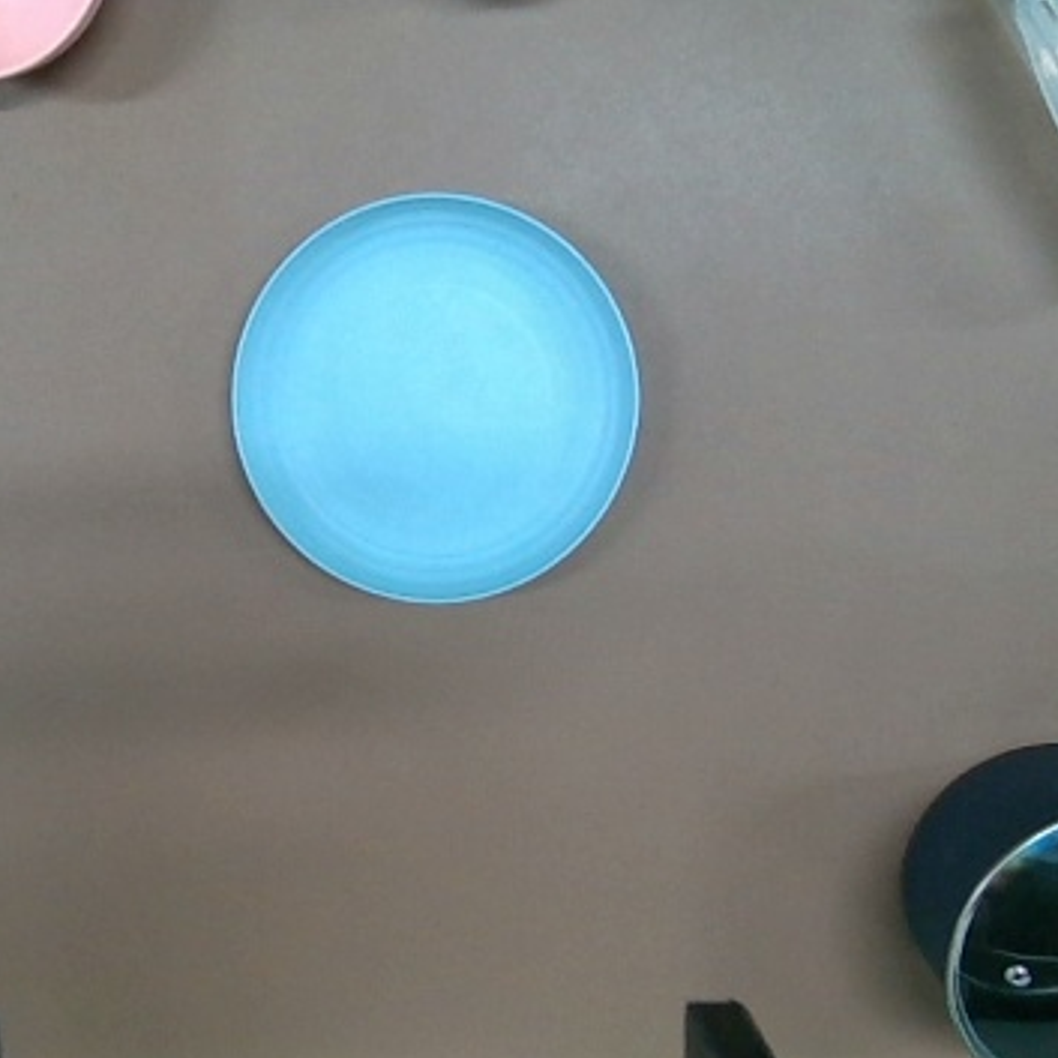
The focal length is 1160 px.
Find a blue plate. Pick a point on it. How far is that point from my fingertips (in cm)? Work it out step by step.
Where the fingertips would meet: pixel (347, 1020), depth ~ 16.4 cm
Blue plate: pixel (436, 397), depth ~ 58.9 cm
Forward = object depth - fingertip depth = 58.9 - 16.4 = 42.5 cm
Right of the fingertips ~ 1.7 cm
Down from the fingertips ~ -16.2 cm
Distance = sqrt(forward**2 + right**2 + down**2) = sqrt(42.5**2 + 1.7**2 + (-16.2)**2) = 45.5 cm
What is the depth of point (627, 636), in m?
0.615
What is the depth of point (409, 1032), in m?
0.682
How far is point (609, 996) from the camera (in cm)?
66.8
